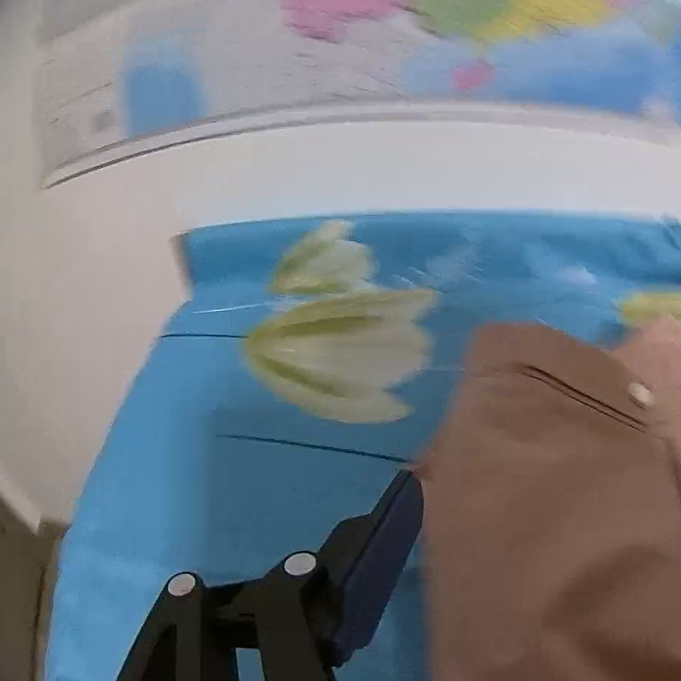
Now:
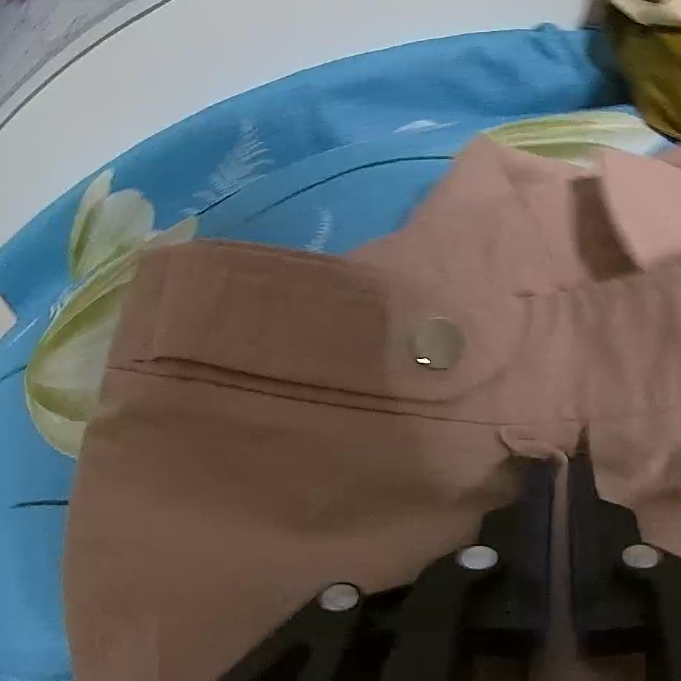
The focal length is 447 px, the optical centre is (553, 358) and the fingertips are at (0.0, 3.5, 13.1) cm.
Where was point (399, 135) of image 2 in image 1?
[577, 281]
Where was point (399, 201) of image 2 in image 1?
[592, 327]
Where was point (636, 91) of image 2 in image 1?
out of view
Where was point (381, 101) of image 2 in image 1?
[566, 251]
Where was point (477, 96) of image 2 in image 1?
[623, 264]
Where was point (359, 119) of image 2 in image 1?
[548, 259]
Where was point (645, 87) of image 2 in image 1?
out of view
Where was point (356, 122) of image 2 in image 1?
[546, 261]
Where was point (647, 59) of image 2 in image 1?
out of view
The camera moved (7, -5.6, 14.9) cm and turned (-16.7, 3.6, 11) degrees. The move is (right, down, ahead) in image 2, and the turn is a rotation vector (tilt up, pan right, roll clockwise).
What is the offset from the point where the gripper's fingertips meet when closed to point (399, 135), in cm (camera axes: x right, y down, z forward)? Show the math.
Match in image 1: (577, 281)
Lens distortion: too large to triangulate
Depth by eye ~ 23.7 cm
Right of the camera ~ -9.4 cm
Down from the camera ~ -13.6 cm
From the fingertips = (right, down, depth) - fingertips = (-9.4, -13.6, 23.7) - (0.0, 3.5, 13.1) = (-9.4, -17.1, 10.6) cm
Would the fingertips close on that exact spot? no
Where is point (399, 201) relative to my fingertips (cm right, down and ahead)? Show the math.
Match in image 1: (592, 327)
Lens distortion: too large to triangulate
Depth by eye ~ 20.6 cm
Right of the camera ~ -7.7 cm
Down from the camera ~ -7.9 cm
From the fingertips = (right, down, depth) - fingertips = (-7.7, -7.9, 20.6) - (0.0, 3.5, 13.1) = (-7.7, -11.4, 7.5) cm
Would the fingertips close on that exact spot? no
